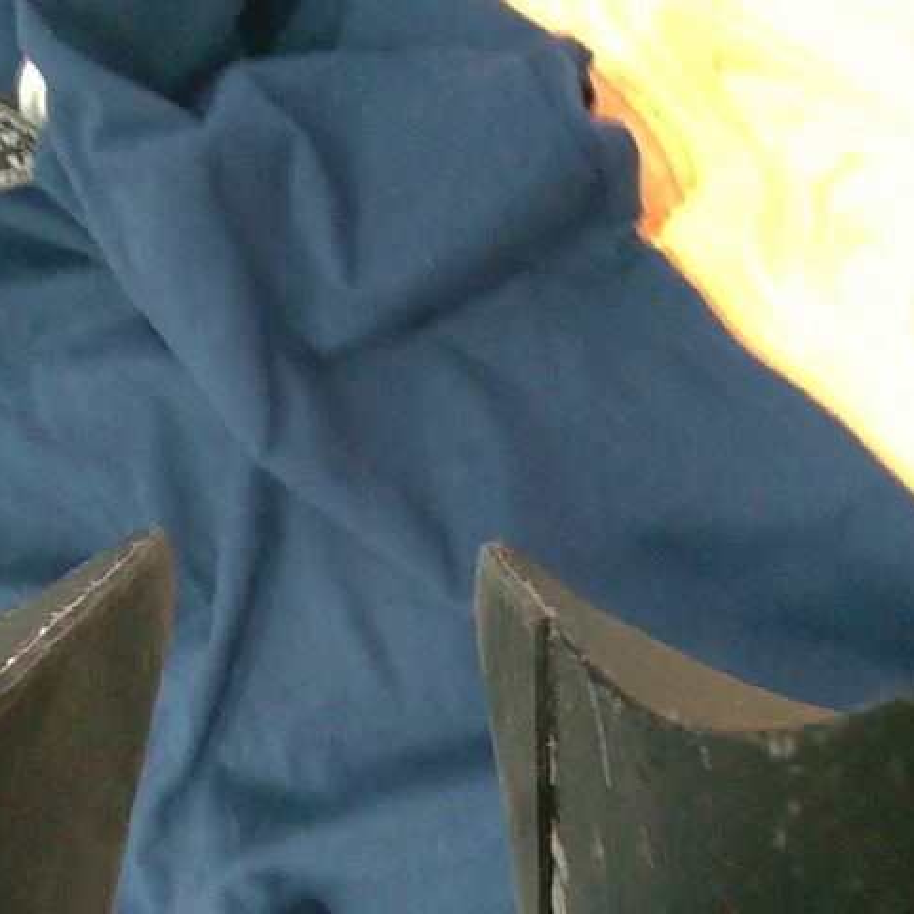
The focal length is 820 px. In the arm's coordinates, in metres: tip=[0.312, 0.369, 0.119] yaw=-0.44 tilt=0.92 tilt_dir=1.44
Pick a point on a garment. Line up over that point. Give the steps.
Garment: at (313, 337)
Where the gripper would land: (460, 508)
Gap right in the picture: about -0.030 m
Gap up in the picture: about 0.047 m
Picture right, in the arm's axes = (cos(yaw), sin(yaw)) = (cos(-0.44), sin(-0.44)) = (0.905, -0.426)
Picture up, in the arm's axes = (-sin(yaw), cos(yaw)) = (0.426, 0.905)
Move = gap right * picture right + gap up * picture up = -0.030 * (0.905, -0.426) + 0.047 * (0.426, 0.905) = (-0.007, 0.055) m
Target = tip + move = (0.312, 0.369) + (-0.007, 0.055) = (0.305, 0.424) m
Length of the move = sqrt((-0.007)^2 + 0.055^2) = 0.055 m
Lined up before moving (within 0.02 m)? 0.055 >= 0.02, so no
